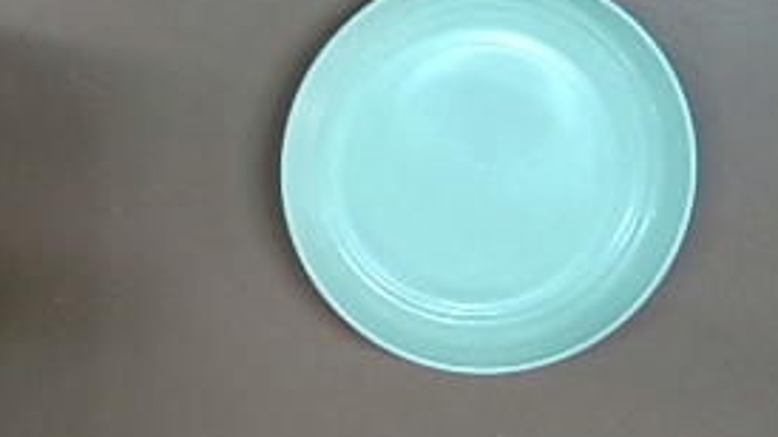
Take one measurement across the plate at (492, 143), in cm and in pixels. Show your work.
Real span ≈ 19.9 cm
Edges: (282, 168), (694, 168)
Apparent span = 694 - 282 = 412 px
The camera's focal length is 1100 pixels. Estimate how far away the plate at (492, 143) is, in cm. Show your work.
Depth = focal length * real span / apparent span = 1100 * 19.9 / 412 = 53.1 cm
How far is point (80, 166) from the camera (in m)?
0.552
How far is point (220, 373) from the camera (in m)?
0.561
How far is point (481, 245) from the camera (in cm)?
54.6
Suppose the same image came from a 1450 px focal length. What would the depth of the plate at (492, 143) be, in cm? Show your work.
Depth = focal length * real span / apparent span = 1450 * 19.9 / 412 = 70.0 cm
